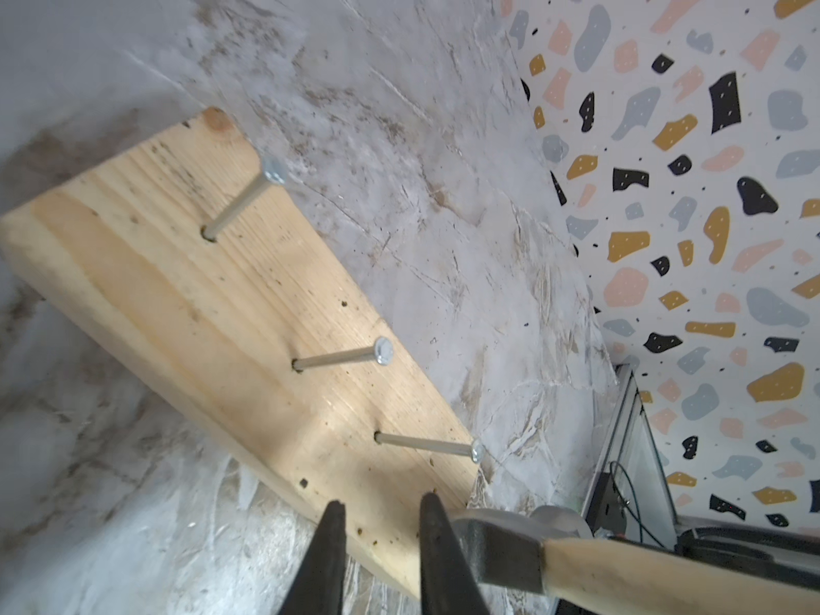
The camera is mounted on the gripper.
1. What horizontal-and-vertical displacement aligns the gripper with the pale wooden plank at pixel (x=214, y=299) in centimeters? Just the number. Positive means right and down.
(-5.1, -4.3)
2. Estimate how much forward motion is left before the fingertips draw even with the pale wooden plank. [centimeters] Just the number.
4.1
